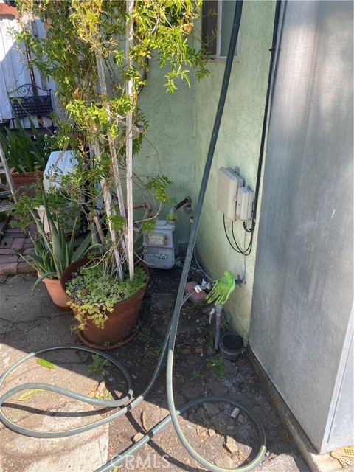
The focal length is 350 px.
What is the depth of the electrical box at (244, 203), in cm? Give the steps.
Endpoints: (245, 186), (242, 221)
Real span ≈ 16.9 cm
Span in the image = √((245 - 242)² + (221 - 186)²) = 35 px
Depth = focal length × real span / span in the image = 350 × 16.9 / 35 = 169.0 cm
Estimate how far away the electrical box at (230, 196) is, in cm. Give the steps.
Endpoints: (232, 168), (228, 219)
Real span ≈ 27.2 cm
Span in the image = √((232 - 228)² + (219 - 168)²) = 51 px
Depth = focal length × real span / span in the image = 350 × 27.2 / 51 = 186.7 cm
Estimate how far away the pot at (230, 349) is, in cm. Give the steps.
Endpoints: (231, 333), (231, 361)
Real span ≈ 15.1 cm
Span in the image = 361 - 333 = 28 px
Depth = focal length × real span / span in the image = 350 × 15.1 / 28 = 188.8 cm
